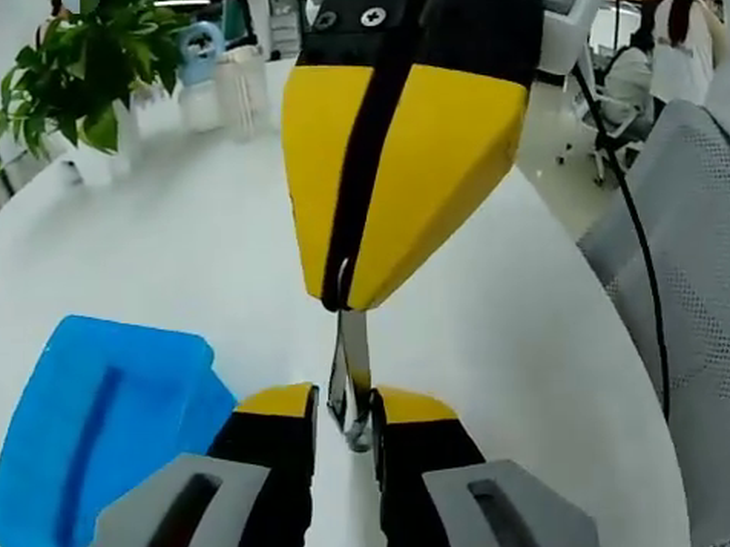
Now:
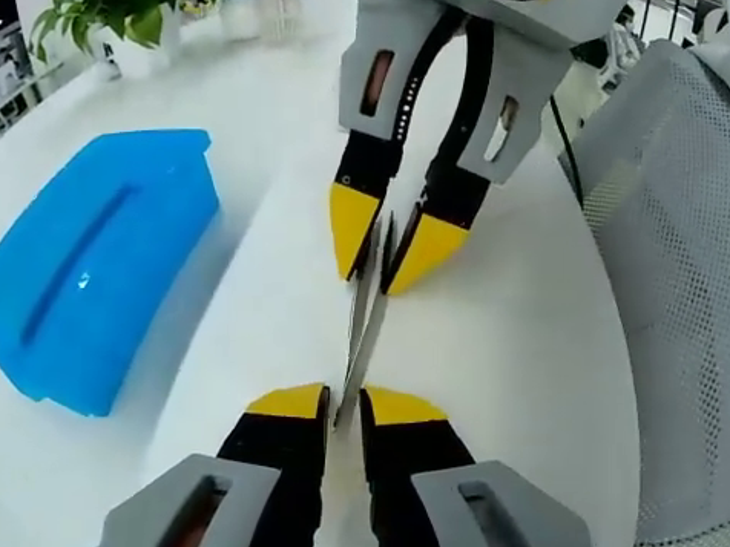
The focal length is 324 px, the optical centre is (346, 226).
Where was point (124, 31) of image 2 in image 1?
[78, 136]
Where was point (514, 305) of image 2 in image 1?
[572, 448]
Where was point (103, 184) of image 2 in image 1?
[88, 368]
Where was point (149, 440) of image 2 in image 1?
out of view
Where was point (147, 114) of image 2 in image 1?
[117, 243]
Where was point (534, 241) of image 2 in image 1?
[580, 369]
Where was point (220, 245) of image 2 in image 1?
hidden
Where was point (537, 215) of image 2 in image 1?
[577, 335]
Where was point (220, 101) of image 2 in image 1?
[196, 228]
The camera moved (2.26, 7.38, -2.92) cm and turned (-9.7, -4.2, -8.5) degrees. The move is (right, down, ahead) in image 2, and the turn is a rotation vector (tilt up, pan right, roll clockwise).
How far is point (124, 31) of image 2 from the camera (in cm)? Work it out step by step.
Match in image 1: (78, 136)
Lens distortion: too large to triangulate
Estimated depth ≈ 36.2 cm
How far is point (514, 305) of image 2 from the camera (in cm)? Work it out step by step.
Match in image 1: (572, 448)
Lens distortion: too large to triangulate
Estimated depth ≈ 15.0 cm
